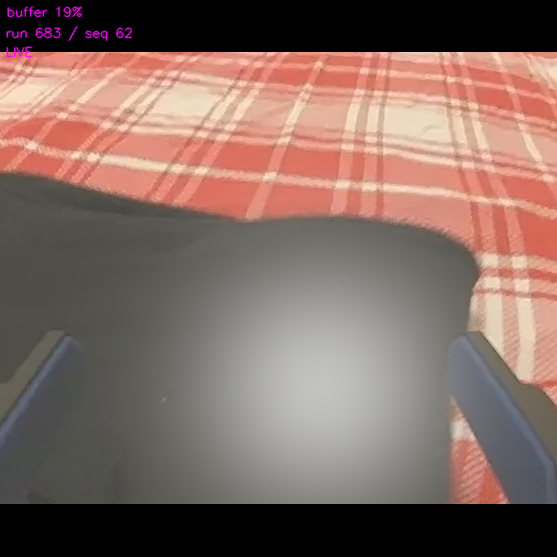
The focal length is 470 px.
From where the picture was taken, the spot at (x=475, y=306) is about 18.3 centimeters away.
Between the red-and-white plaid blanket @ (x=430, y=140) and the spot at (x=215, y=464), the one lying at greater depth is the red-and-white plaid blanket @ (x=430, y=140).
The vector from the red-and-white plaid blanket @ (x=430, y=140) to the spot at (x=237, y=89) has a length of 15.0 centimeters.
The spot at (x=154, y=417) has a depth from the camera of 13.6 centimeters.
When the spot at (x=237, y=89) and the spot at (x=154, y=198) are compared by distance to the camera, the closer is the spot at (x=154, y=198).
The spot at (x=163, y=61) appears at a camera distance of 37.3 centimeters.
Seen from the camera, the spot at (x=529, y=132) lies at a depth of 28.5 centimeters.
